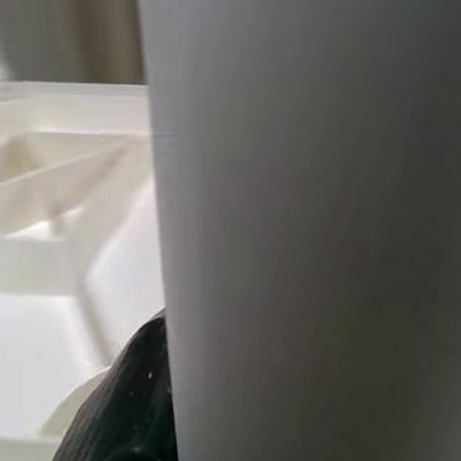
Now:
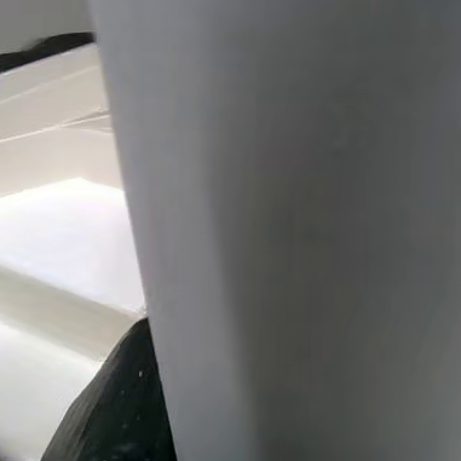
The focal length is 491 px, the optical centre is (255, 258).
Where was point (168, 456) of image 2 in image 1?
on the gripper
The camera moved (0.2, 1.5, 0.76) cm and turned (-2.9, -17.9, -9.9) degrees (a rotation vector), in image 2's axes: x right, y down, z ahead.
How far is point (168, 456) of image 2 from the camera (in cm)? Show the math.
Same point in image 1: it moves with the camera, so can't triangulate
Depth ≈ 5.8 cm
